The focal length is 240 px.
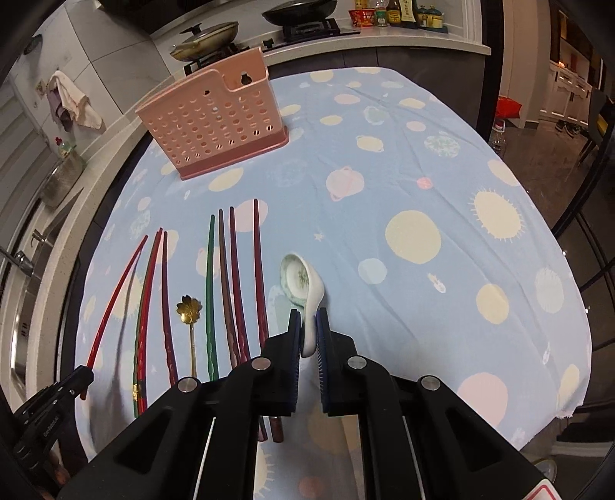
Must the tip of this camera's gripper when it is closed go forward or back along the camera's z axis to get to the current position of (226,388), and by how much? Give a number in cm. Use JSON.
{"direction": "back", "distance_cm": 7.0}

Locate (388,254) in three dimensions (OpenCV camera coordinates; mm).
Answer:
(66, -4, 192)

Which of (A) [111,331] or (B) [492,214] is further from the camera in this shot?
(A) [111,331]

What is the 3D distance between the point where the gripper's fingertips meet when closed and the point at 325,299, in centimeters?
5.8

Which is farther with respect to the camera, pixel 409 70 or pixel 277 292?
pixel 409 70

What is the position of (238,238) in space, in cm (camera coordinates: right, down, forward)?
(-7.3, -2.1, 23.7)

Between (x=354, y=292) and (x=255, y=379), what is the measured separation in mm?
128

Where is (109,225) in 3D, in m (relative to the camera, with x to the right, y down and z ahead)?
(-0.382, -0.064, 0.334)

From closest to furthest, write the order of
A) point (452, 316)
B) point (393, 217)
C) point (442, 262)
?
point (452, 316), point (442, 262), point (393, 217)

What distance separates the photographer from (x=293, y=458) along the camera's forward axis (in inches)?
4.98

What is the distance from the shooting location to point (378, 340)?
160 millimetres

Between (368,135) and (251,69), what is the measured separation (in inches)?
7.42

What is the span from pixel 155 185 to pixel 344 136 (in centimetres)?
32.6

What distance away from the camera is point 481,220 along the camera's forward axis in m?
0.19

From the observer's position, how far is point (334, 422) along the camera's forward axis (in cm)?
13.7

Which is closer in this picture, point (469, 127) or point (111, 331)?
point (111, 331)

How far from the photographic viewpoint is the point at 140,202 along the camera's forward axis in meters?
0.33

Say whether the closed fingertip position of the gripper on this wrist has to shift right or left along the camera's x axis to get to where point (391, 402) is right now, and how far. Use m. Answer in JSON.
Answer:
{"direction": "right", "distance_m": 0.021}

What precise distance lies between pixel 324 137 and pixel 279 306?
0.23 meters

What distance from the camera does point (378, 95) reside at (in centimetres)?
34.4

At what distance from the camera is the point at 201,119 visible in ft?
0.81

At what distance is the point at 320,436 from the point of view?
0.13m

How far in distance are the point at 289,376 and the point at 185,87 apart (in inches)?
12.24

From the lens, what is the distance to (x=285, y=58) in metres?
0.55

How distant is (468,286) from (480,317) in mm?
28

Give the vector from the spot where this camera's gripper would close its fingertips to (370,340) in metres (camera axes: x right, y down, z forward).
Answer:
(0.043, 0.022, 0.032)

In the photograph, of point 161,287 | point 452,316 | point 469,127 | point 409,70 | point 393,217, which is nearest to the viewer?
point 452,316
